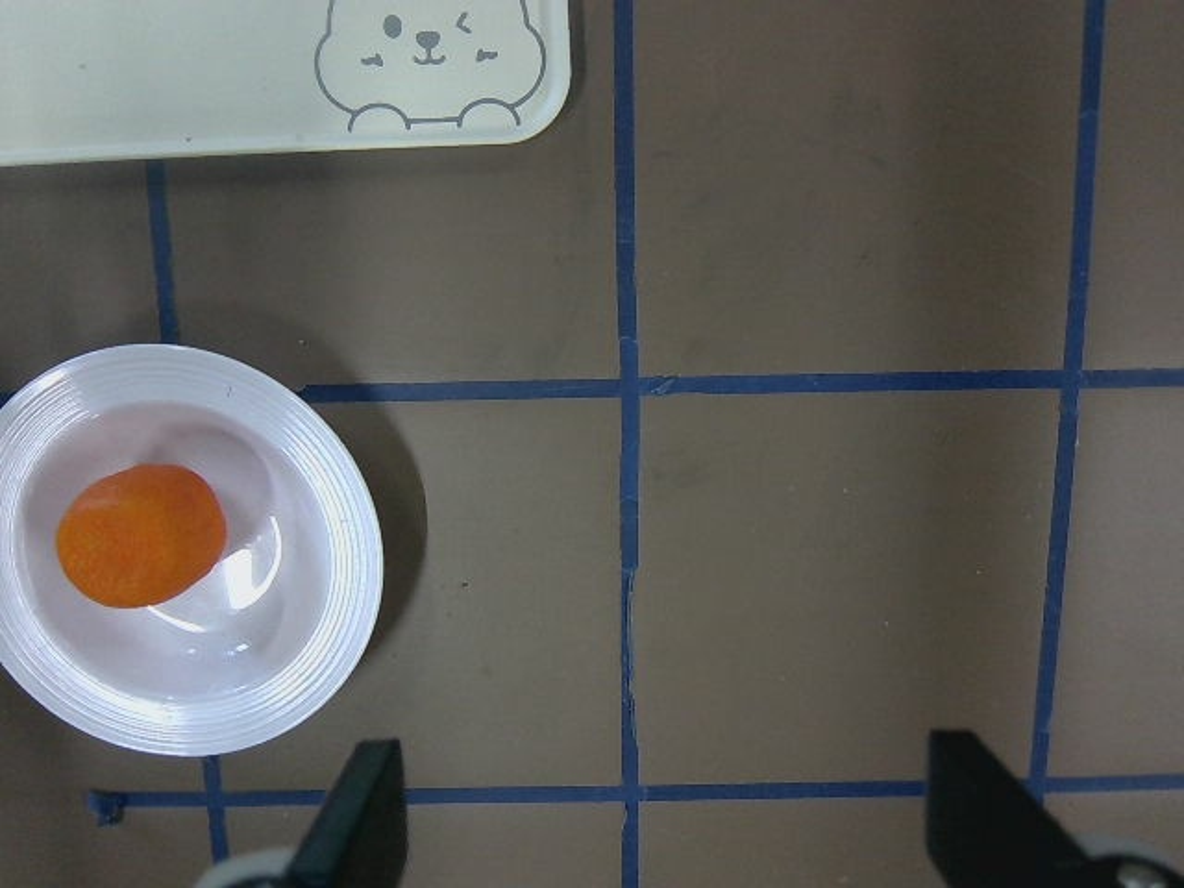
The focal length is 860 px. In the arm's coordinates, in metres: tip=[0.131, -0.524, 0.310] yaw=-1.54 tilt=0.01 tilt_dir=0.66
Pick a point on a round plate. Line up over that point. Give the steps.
Round plate: pixel (211, 670)
Spot straight below the gripper: (621, 488)
Offset right in the image: about -0.230 m
Offset up in the image: about -0.095 m
Image right, in the arm's axes = (cos(yaw), sin(yaw)) = (cos(-1.54), sin(-1.54)) = (0.031, -1.000)
Image up, in the arm's axes = (-sin(yaw), cos(yaw)) = (1.000, 0.031)
Move = offset right * image right + offset up * image up = -0.230 * (0.031, -1.000) + (-0.095) * (1.000, 0.031) = (-0.102, 0.227) m
New position = tip + move = (0.131, -0.524) + (-0.102, 0.227) = (0.029, -0.297) m
Distance to move = sqrt((-0.102)^2 + 0.227^2) = 0.249 m
Already lined up (within 0.02 m)? 0.249 >= 0.02, so no
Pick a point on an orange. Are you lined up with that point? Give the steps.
Orange: pixel (141, 535)
Spot straight below the gripper: (621, 488)
Offset right in the image: about -0.230 m
Offset up in the image: about -0.006 m
Image right, in the arm's axes = (cos(yaw), sin(yaw)) = (cos(-1.54), sin(-1.54)) = (0.031, -1.000)
Image up, in the arm's axes = (-sin(yaw), cos(yaw)) = (1.000, 0.031)
Move = offset right * image right + offset up * image up = -0.230 * (0.031, -1.000) + (-0.006) * (1.000, 0.031) = (-0.013, 0.230) m
New position = tip + move = (0.131, -0.524) + (-0.013, 0.230) = (0.118, -0.294) m
Distance to move = sqrt((-0.013)^2 + 0.230^2) = 0.230 m
Lined up (within 0.02 m)? 0.230 >= 0.02, so no
